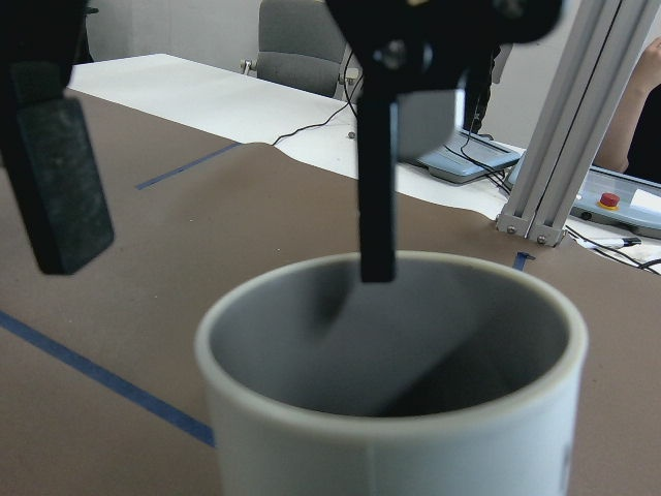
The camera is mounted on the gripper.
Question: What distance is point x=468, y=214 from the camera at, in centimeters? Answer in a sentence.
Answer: In this image, the depth of point x=468, y=214 is roughly 56.9 cm.

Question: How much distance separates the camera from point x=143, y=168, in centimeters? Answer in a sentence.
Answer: Seen from the camera, point x=143, y=168 lies at a depth of 57.3 cm.

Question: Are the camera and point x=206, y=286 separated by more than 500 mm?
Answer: No

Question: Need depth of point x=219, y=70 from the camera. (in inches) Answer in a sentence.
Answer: Measured from the camera, point x=219, y=70 is 56.2 in away.

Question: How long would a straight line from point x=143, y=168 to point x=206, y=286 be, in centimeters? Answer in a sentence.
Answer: Between point x=143, y=168 and point x=206, y=286, the distance is 24.8 cm.

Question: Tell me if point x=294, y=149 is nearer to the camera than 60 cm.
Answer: No

